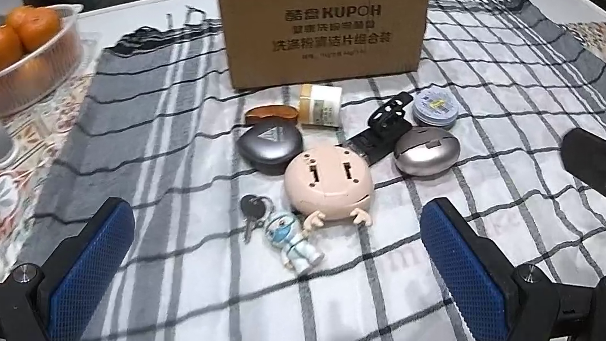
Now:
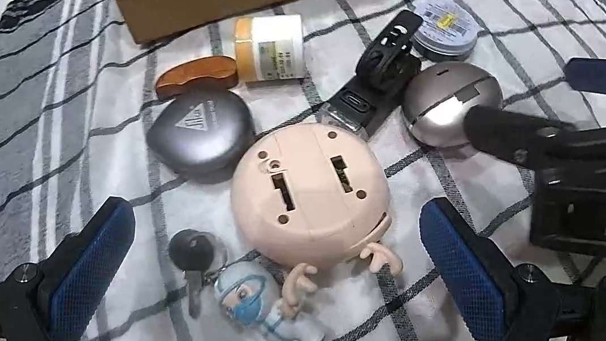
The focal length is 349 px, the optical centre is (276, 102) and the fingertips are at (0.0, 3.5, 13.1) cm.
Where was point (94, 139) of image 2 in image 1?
[198, 138]
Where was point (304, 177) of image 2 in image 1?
[326, 168]
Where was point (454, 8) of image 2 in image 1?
[446, 96]
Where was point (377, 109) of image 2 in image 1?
[376, 146]
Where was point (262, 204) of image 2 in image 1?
[302, 177]
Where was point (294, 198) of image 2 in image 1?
[319, 176]
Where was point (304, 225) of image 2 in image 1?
[322, 189]
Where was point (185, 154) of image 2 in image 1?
[261, 153]
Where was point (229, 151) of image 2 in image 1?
[286, 155]
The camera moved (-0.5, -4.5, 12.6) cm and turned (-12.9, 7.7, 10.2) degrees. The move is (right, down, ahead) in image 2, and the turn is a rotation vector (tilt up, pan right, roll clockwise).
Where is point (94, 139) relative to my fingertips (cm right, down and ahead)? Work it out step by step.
Match in image 1: (198, 138)
Lens distortion: noticeable, but triangulation still works here
Corrected for the turn = (198, 138) rotated by (12.9, -7.7, -10.2) degrees = (148, 77)
Shift in y = 77 - 139 = -62 px
Pixels from centre = 77 - 102 = -25 px
Depth = (focal length · move down - pixels from centre · move ahead) / shift = (349 · (-4.5) - (-25) · 12.6) / (-62) = (-1570.5 - (-315)) / (-62) = -1255.5 / (-62) = 20.2 cm
Right of the camera ≈ -11.8 cm
Down from the camera ≈ 2.4 cm
From the fingertips = (right, down, depth) - fingertips = (-11.8, 2.4, 20.2) - (0.0, 3.5, 13.1) = (-11.8, -1.1, 7.1) cm
Would closing now pinch that exact spot? no
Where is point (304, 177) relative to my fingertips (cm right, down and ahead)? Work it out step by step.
Match in image 1: (326, 168)
Lens distortion: small
Corrected for the turn = (326, 168) rotated by (12.9, -7.7, -10.2) degrees = (282, 83)
Shift in y = 83 - 177 = -94 px
Pixels from centre = 83 - 102 = -19 px
Depth = (focal length · move down - pixels from centre · move ahead) / shift = (349 · (-4.5) - (-19) · 12.6) / (-94) = (-1570.5 - (-239.4)) / (-94) = -1331.1 / (-94) = 14.2 cm
Right of the camera = (x - centre x) · depth / focal length = (304 - 276) · 14.2 / 349 = 1.1 cm
Down from the camera = (y - centre y) · depth / focal length = (177 - 102) · 14.2 / 349 = 3.1 cm
From the fingertips = (right, down, depth) - fingertips = (1.1, 3.1, 14.2) - (0.0, 3.5, 13.1) = (1.1, -0.4, 1.1) cm
Would closing now pinch that exact spot? maybe
